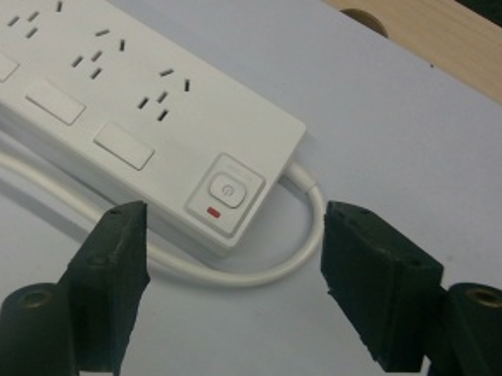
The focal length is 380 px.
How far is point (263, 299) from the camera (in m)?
0.204
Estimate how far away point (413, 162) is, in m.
0.236
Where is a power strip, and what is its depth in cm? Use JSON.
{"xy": [95, 104], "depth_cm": 19.9}
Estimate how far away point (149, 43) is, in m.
0.213
